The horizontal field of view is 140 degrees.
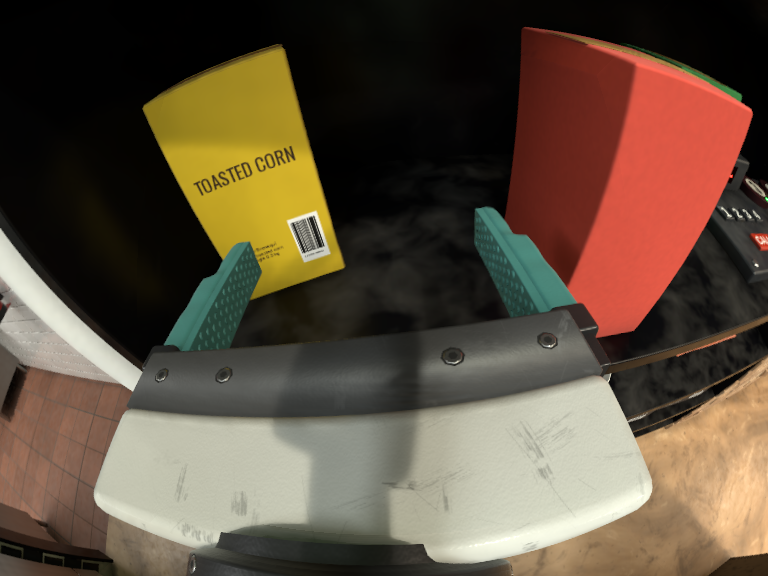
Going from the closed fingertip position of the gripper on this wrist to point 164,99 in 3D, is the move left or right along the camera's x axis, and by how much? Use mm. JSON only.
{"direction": "left", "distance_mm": 127}

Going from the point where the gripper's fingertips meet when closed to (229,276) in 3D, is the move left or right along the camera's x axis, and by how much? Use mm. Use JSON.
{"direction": "left", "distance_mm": 55}

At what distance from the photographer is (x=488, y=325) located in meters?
0.065

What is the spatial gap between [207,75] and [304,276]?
0.629 feet

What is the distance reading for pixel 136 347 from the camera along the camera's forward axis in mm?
180

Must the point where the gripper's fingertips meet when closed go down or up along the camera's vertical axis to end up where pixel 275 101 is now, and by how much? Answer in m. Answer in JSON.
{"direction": "up", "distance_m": 0.097}

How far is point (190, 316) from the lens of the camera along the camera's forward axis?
4.05 inches

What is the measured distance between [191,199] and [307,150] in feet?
0.306

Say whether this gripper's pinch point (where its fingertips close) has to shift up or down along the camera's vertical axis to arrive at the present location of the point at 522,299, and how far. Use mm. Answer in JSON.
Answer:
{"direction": "down", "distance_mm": 27}

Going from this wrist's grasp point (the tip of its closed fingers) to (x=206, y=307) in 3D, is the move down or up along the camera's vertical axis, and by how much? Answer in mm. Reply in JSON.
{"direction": "down", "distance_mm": 31}

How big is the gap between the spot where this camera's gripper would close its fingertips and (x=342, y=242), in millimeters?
177

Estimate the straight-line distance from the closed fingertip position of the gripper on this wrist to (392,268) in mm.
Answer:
140

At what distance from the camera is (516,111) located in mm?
361

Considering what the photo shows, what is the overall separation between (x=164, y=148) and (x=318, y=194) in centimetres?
12.2

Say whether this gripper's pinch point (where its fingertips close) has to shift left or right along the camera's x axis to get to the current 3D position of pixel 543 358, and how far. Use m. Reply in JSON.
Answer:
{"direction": "right", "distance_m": 0.043}

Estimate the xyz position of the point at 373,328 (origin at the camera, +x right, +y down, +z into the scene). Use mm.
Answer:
(-8, 32, 250)

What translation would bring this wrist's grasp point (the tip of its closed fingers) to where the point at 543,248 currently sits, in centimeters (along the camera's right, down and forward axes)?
(11.9, -0.3, 4.2)

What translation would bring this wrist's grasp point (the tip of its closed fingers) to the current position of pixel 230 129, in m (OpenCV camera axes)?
(-0.090, -0.081, 0.021)

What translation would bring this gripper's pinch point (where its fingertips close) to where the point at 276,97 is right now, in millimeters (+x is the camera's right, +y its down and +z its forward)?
(-58, -99, 17)

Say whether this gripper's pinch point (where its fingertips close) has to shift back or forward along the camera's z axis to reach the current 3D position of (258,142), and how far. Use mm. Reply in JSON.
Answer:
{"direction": "forward", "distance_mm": 35}
